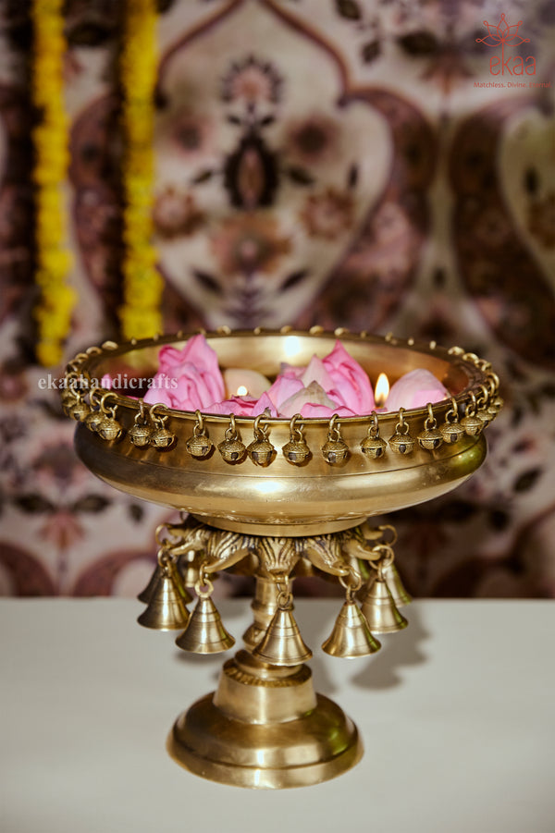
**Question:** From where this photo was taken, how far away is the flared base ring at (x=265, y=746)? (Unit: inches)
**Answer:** 38.9 inches

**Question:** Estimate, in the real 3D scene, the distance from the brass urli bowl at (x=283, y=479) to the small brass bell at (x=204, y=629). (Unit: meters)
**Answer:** 0.134 meters

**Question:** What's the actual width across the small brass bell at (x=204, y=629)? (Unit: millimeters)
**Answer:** 31 millimeters

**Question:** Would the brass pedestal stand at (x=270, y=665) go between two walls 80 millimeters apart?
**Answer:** no

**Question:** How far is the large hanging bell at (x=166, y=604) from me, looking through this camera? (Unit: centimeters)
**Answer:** 98.4 centimeters

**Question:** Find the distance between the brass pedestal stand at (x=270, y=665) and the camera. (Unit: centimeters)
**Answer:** 101.2 centimeters

